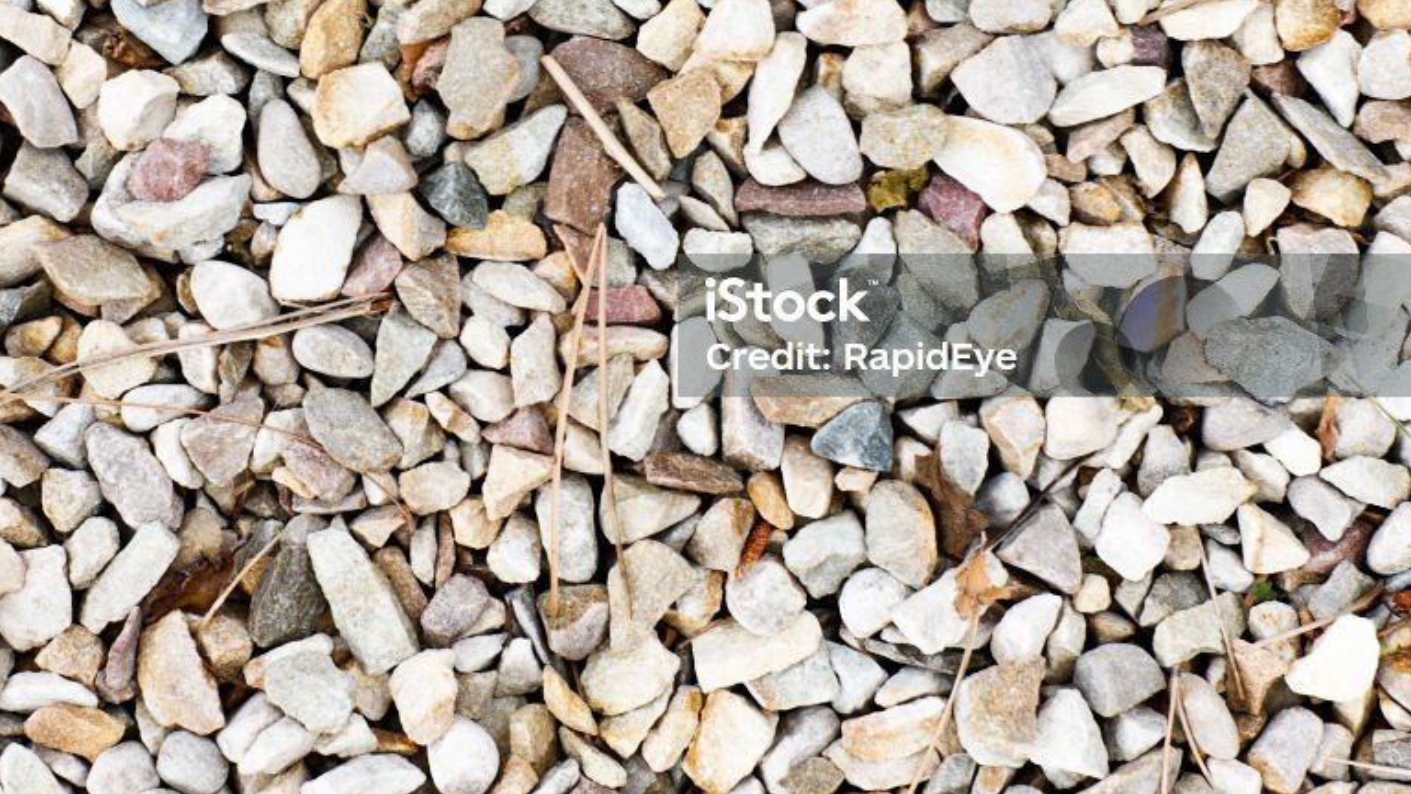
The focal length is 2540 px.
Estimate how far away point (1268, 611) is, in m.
0.593
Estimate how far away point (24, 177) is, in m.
0.586
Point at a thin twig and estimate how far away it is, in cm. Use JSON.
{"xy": [0, 397], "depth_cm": 58.7}
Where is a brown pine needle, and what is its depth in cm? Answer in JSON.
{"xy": [182, 346], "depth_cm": 58.5}
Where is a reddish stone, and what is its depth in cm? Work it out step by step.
Position in the image: (801, 199)
Edges: (735, 199), (866, 199)
Span in pixels = 866 − 735 = 131 px
Real span ≈ 3.0 cm
Distance = focal length × real span ÷ span in pixels = 2540 × 3.0 ÷ 131 = 58.2 cm
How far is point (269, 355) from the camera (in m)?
0.590
